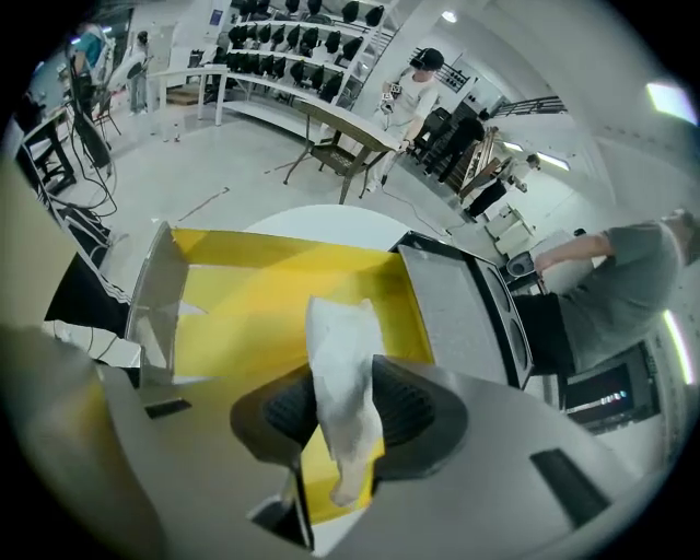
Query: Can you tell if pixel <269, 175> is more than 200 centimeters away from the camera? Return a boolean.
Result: false
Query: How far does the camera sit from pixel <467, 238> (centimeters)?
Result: roughly 227.8 centimeters
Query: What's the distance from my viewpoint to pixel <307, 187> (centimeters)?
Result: roughly 132.4 centimeters
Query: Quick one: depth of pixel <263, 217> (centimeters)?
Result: roughly 100.3 centimeters
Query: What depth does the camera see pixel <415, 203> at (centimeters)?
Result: roughly 219.5 centimeters
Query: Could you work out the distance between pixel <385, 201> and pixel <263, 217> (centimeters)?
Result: roughly 136.1 centimeters
